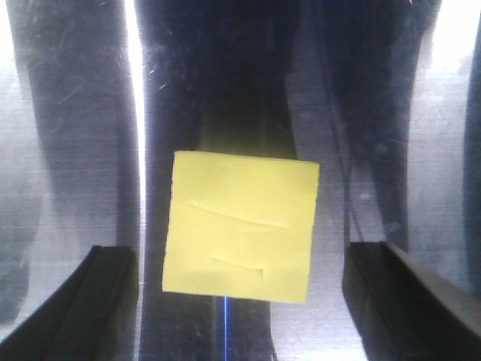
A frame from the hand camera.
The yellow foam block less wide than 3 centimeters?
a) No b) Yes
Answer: a
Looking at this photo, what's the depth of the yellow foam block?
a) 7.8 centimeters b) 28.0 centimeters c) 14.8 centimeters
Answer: c
